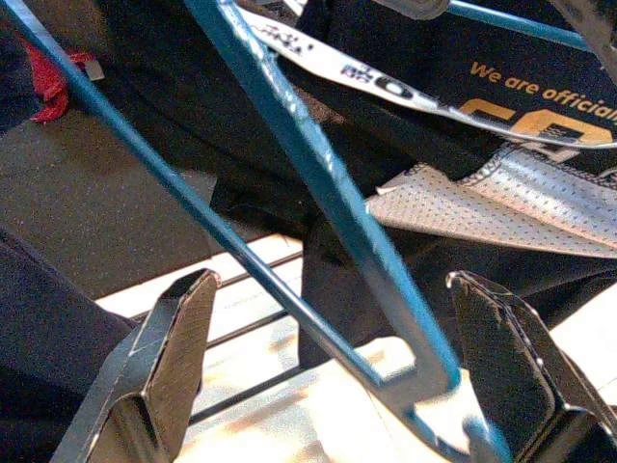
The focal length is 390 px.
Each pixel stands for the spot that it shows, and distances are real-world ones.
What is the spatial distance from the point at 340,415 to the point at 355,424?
0.034 meters

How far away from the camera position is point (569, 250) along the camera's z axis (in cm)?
25.8

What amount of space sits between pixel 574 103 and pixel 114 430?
1.143 feet

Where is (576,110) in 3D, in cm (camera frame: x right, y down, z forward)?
(20.0, -9.1, 29.6)

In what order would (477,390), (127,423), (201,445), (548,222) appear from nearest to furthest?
(127,423) < (477,390) < (548,222) < (201,445)

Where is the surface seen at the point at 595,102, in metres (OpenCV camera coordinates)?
(0.207, -0.094, 0.286)

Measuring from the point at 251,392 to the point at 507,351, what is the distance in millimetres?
755

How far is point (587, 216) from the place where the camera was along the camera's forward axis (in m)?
0.243

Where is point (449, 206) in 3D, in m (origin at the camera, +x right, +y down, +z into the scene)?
(0.090, -0.016, 0.257)

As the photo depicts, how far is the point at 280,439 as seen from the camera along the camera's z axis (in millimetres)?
777

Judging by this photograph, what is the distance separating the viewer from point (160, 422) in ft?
0.238

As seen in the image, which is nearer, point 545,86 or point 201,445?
point 545,86

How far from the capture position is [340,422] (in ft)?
2.622

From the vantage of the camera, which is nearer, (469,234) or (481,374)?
(481,374)

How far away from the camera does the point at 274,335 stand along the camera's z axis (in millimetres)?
879

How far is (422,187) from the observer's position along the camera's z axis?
0.832 ft

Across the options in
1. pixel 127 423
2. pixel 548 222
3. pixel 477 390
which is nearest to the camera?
pixel 127 423

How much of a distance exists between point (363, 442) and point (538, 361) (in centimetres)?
81.8

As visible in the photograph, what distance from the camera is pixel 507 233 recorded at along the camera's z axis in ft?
0.856

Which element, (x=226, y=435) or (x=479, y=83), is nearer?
(x=479, y=83)

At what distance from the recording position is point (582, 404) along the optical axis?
2.59 inches

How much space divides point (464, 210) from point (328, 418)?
0.678 meters
